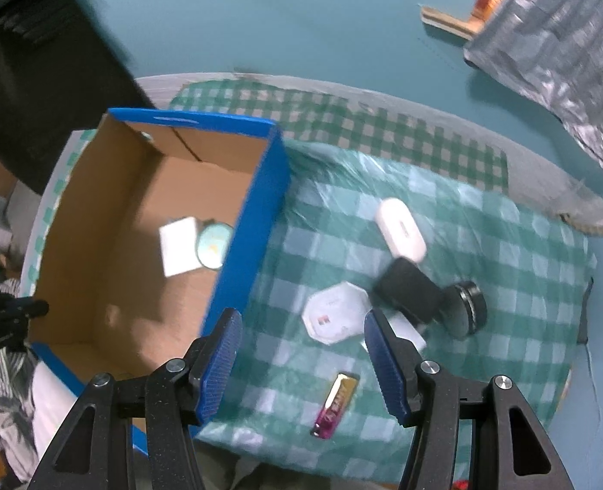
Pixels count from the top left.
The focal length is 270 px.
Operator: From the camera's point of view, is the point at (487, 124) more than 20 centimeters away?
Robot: Yep.
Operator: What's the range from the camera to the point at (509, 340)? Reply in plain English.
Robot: 24.3 centimeters from the camera.
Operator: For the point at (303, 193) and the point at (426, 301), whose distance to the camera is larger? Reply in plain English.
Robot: The farther one is the point at (303, 193).
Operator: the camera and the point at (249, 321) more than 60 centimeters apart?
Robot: Nope.
